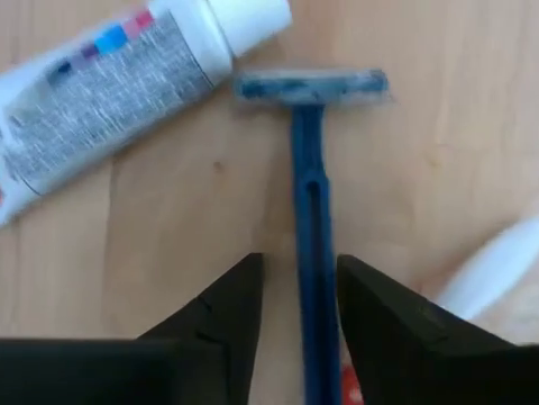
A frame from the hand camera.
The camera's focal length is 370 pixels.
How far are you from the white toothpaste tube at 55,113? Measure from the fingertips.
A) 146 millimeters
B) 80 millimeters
B)
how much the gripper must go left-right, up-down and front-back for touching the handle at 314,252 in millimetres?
2 millimeters to the right, 7 millimeters up, 5 millimeters back
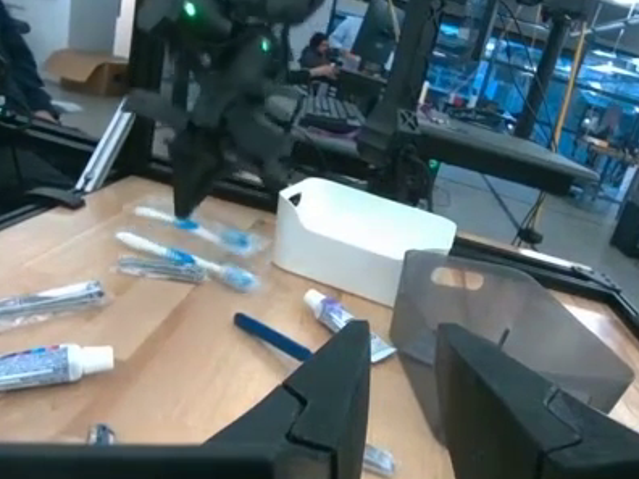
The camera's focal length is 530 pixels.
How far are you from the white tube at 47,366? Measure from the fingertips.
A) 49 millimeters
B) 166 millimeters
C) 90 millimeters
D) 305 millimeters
D)
